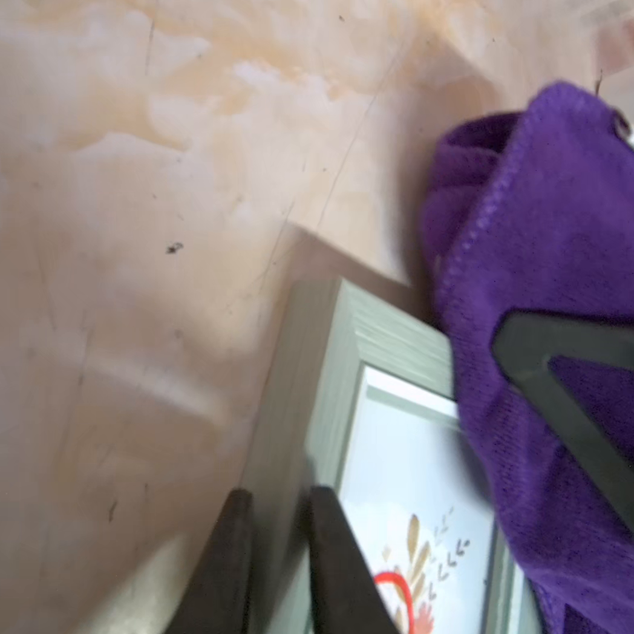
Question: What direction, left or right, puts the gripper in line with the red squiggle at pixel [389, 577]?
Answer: right

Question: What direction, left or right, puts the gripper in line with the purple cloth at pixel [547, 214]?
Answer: right

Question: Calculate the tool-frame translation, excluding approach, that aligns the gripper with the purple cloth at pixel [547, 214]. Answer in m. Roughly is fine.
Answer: 0.08 meters to the right, then 0.05 meters up

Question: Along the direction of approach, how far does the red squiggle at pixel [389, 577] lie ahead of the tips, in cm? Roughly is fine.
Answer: about 1 centimeter

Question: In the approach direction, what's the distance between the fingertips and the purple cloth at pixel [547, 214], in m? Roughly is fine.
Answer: about 0.05 meters

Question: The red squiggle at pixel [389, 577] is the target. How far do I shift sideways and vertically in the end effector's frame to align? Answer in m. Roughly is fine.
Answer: 0.04 meters to the right, then 0.05 meters down

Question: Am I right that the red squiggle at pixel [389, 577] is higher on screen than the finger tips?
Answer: no

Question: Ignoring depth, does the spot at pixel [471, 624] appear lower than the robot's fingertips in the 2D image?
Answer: yes

